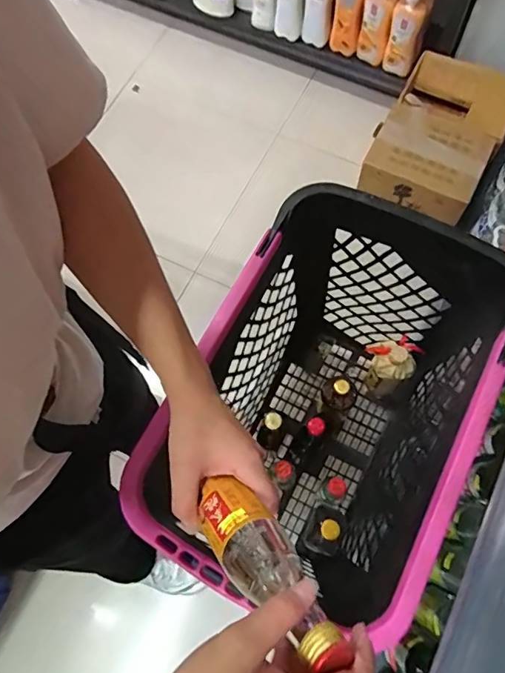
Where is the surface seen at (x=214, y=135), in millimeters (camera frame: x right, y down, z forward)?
(-139, -736, 1806)

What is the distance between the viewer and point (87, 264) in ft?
1.373

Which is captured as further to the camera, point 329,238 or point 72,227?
point 329,238

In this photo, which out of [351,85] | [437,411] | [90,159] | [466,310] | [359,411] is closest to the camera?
[90,159]

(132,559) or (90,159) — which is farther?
(132,559)

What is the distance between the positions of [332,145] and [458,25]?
452mm

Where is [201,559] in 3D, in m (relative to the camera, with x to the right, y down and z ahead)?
(-0.060, 0.262, 0.549)

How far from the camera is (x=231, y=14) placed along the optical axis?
158.4 centimetres

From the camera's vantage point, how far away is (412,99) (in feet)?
4.294

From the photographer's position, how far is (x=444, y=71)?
1333mm

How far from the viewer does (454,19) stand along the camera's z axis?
1.304 metres

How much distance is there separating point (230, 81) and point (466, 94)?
0.795 meters

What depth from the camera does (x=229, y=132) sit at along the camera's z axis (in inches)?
70.09

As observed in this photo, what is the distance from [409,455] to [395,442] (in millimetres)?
66

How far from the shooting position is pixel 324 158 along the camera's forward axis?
5.268 ft

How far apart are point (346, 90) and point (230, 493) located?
4.934ft

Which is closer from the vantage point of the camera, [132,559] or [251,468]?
[251,468]

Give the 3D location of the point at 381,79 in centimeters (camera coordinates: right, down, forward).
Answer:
(39.1, -77.1, 147.1)

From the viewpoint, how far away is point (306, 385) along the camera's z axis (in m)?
1.057

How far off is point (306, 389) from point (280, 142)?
1.018 metres

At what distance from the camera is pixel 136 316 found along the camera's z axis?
422 millimetres

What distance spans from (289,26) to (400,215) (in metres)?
1.107

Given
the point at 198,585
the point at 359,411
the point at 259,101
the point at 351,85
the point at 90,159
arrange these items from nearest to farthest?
the point at 90,159, the point at 359,411, the point at 198,585, the point at 351,85, the point at 259,101
